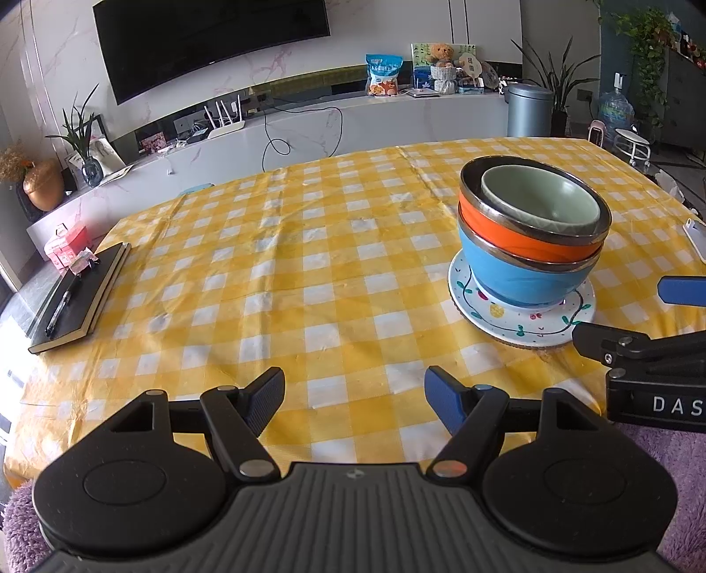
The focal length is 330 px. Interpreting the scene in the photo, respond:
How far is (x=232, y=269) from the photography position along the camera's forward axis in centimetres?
38.2

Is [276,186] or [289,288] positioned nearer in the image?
[289,288]

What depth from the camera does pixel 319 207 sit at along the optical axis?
18.11 inches

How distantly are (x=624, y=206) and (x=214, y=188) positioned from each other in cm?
75.0

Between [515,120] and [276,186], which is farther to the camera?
[515,120]

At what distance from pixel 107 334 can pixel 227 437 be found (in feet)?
1.245

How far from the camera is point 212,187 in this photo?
1.971 feet

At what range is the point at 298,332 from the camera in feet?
0.972

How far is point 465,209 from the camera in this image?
23.3 cm

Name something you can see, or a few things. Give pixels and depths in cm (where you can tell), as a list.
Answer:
- pink box (66, 245)
- black notebook (75, 300): 35.7 cm

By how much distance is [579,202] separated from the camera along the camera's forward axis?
8.50 inches

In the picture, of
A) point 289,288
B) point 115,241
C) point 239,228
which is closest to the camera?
point 289,288

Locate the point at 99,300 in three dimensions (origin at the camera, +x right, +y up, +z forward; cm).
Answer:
(-35.6, -0.7, 35.9)

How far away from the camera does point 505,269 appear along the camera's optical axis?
223 mm

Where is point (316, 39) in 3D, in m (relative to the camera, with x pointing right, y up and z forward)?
(-0.196, 1.330, 1.322)

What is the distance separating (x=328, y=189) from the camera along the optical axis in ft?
1.641

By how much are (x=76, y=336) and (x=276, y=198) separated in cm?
36.8

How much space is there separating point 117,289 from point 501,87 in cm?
198.1
